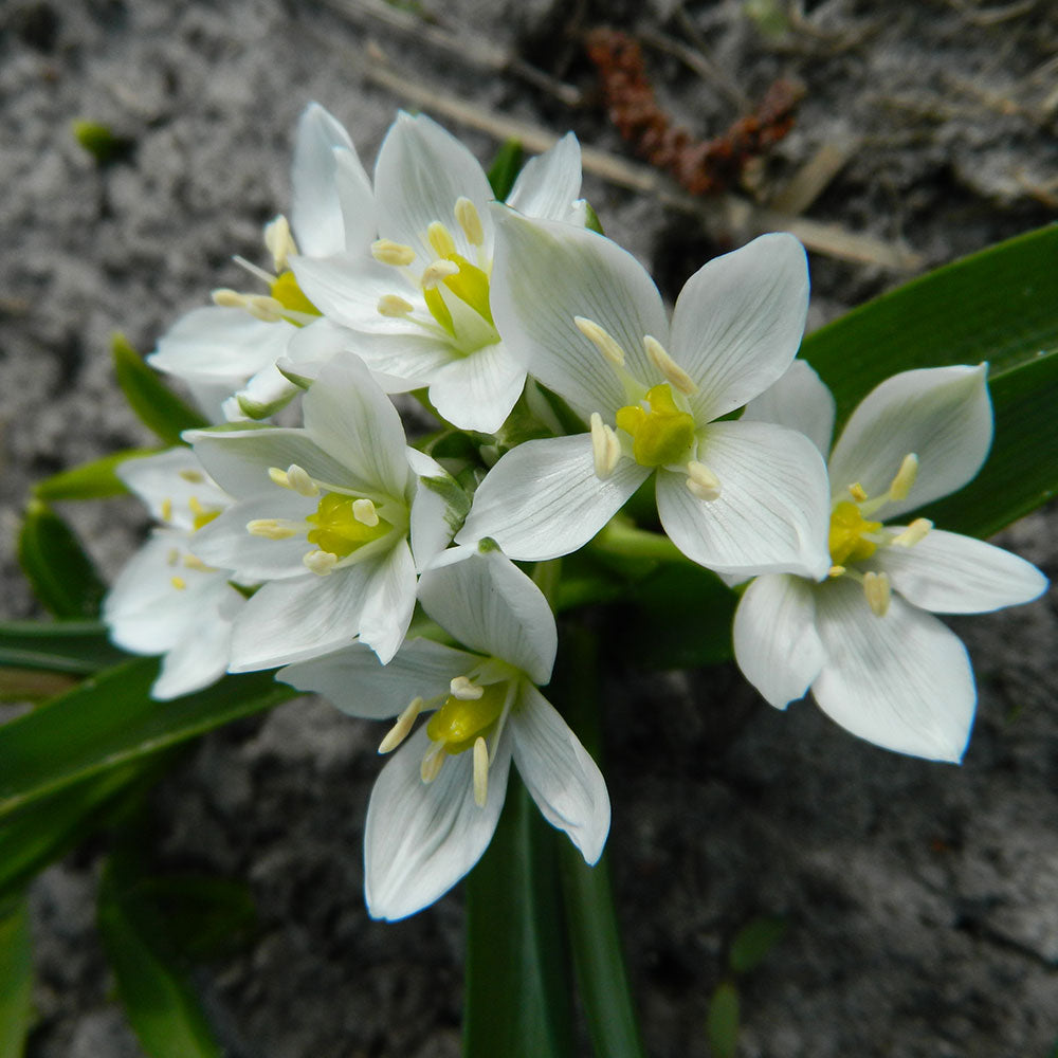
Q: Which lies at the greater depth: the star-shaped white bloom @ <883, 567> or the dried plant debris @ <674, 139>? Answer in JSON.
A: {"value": "dried plant debris"}
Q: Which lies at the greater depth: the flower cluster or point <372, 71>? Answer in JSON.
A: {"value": "point <372, 71>"}
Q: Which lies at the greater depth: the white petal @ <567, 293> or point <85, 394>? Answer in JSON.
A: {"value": "point <85, 394>"}
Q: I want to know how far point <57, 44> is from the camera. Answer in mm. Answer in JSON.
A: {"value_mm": 171}
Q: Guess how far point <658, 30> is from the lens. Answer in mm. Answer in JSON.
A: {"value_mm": 150}
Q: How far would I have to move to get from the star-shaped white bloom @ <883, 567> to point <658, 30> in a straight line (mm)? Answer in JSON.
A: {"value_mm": 75}
